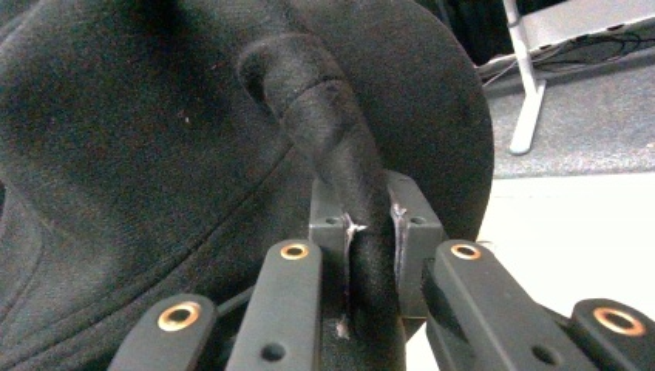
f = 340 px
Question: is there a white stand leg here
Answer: Yes.

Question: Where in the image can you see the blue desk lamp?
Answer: Not in view.

